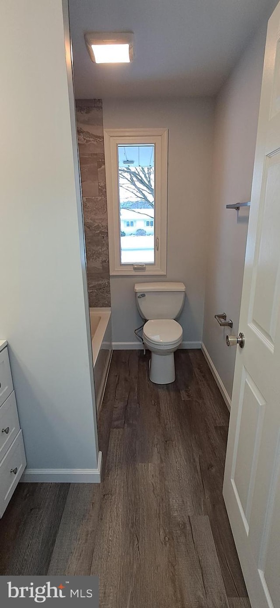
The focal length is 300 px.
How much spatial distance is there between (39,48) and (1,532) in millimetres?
2009

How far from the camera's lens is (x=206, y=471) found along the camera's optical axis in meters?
1.69

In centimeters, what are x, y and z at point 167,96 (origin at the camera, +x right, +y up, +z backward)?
(22, 168, -244)

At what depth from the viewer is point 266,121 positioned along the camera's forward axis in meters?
0.97

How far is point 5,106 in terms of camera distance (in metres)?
1.13

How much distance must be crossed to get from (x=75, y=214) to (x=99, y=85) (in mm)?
1577

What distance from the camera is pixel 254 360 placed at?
42.0 inches

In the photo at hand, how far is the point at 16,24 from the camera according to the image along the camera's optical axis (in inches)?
41.6

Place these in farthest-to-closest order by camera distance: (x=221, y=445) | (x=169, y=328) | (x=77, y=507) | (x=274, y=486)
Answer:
(x=169, y=328) → (x=221, y=445) → (x=77, y=507) → (x=274, y=486)

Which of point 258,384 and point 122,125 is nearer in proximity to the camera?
point 258,384

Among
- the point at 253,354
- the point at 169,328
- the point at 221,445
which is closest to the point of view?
the point at 253,354

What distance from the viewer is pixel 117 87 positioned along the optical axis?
2240mm

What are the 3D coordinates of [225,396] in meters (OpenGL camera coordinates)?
(0.64, -0.69, -2.26)

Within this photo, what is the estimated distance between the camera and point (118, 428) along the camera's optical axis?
2.05 meters

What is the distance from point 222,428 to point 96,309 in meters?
1.60

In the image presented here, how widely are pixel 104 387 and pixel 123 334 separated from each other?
2.45ft

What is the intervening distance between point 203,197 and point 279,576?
100 inches

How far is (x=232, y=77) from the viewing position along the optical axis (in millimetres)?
2031

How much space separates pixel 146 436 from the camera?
1.96 metres

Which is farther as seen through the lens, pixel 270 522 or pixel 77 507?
pixel 77 507

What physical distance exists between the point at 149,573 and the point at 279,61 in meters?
1.87

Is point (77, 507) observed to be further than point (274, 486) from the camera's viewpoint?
Yes

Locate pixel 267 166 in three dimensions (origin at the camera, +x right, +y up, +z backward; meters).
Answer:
(0.41, 0.44, -0.96)
